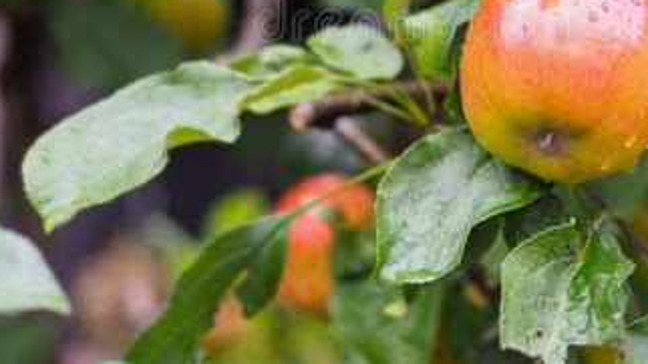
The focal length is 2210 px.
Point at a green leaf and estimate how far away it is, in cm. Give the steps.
Pixel: (131, 137)
Endpoints: (27, 194), (246, 77)
Size in pixels = √((246 − 27)² + (194 − 77)²) = 248 px
Real size ≈ 7.5 cm
Distance from the camera = focal length × real size / size in pixels = 2210 × 7.5 / 248 = 66.8 cm
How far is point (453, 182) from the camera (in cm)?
64.1
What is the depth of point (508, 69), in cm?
61.2
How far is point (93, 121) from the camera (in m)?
0.671
